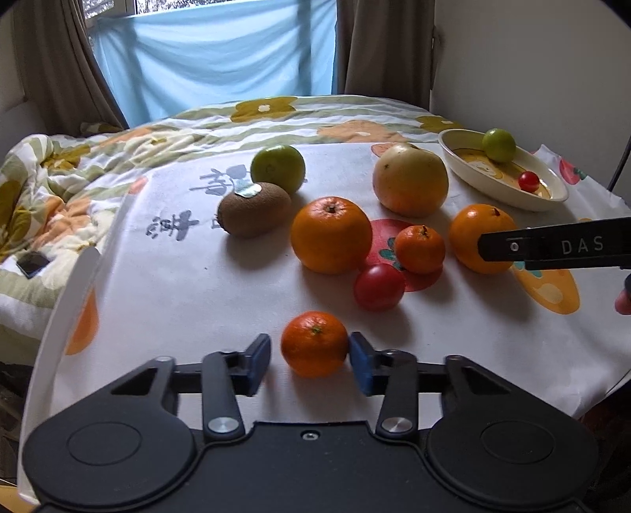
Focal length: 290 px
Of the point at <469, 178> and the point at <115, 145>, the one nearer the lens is the point at <469, 178>.
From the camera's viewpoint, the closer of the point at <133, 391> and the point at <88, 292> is the point at <133, 391>.
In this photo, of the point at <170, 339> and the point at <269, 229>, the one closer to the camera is the point at <170, 339>.
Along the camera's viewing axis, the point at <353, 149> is 14.2 in out.
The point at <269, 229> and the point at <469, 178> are 9.0 in apart.
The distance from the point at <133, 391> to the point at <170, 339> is 3.9 in.
